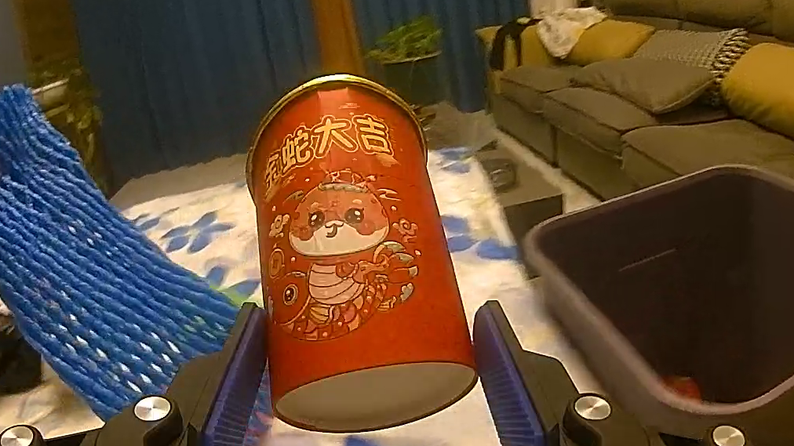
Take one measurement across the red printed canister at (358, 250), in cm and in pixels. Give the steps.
Real size ≈ 4.5 cm
Opposite edges: (261, 266), (445, 237)
Apparent size = √((445 − 261)² + (266 − 237)²) = 186 px
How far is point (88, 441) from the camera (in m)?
0.068
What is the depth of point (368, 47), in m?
3.163
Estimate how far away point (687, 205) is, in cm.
34.1
